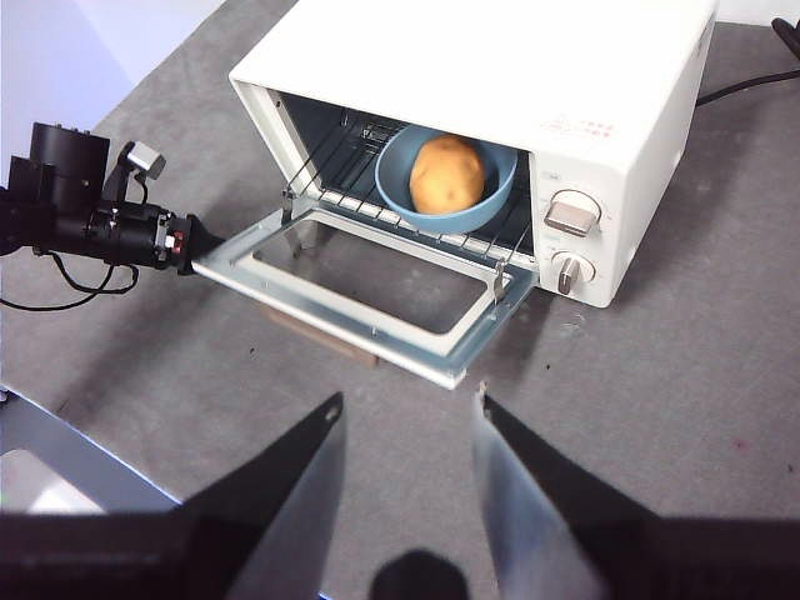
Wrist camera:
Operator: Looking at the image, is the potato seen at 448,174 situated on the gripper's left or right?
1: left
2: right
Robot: 2
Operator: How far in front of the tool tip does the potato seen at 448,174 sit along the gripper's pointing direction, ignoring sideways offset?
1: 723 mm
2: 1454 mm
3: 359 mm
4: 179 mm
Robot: 3
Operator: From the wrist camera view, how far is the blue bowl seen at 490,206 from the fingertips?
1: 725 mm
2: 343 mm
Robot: 2
